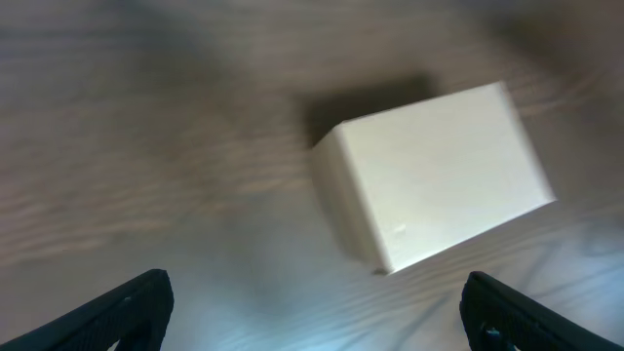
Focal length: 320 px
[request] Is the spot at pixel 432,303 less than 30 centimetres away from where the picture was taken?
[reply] Nope.
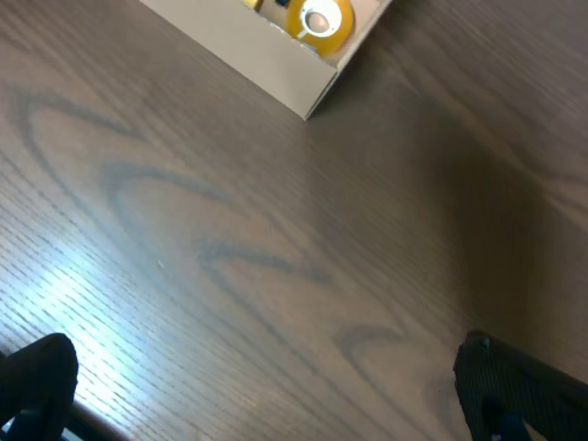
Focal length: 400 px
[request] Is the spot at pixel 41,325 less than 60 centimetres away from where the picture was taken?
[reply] Yep.
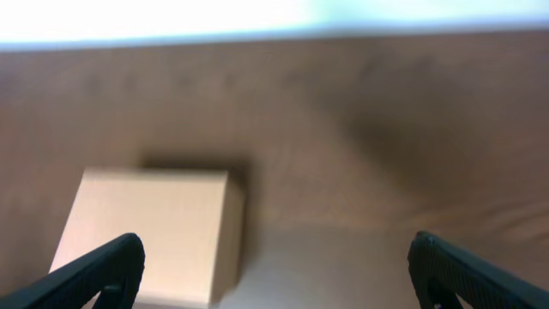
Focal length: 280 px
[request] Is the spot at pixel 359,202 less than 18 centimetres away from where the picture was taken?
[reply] Nope.
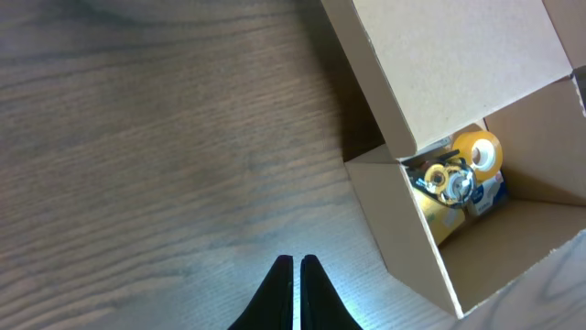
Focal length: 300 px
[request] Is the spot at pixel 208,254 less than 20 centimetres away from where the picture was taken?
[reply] Nope.
